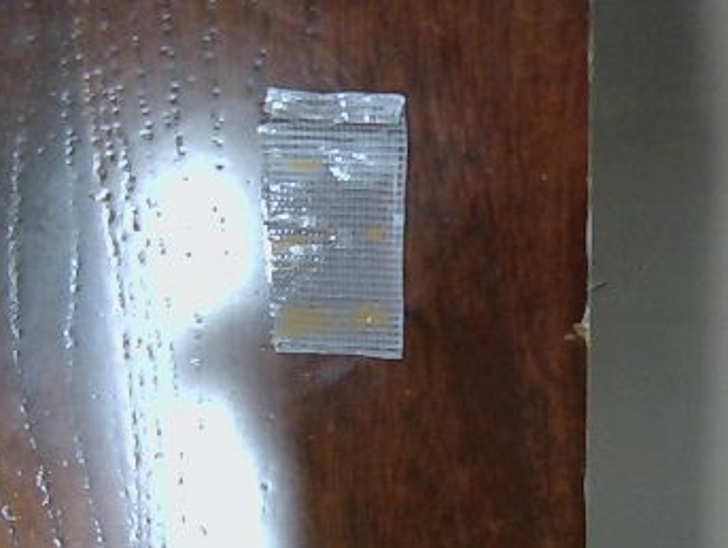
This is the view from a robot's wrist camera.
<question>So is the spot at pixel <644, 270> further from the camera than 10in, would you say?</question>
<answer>Yep.</answer>
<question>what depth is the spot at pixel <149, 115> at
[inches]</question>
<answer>9.0</answer>
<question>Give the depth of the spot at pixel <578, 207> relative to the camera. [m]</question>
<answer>0.220</answer>
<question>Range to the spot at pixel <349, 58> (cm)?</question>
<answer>22.0</answer>
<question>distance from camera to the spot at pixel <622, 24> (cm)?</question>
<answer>40.7</answer>
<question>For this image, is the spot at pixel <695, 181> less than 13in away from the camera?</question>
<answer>Nope.</answer>
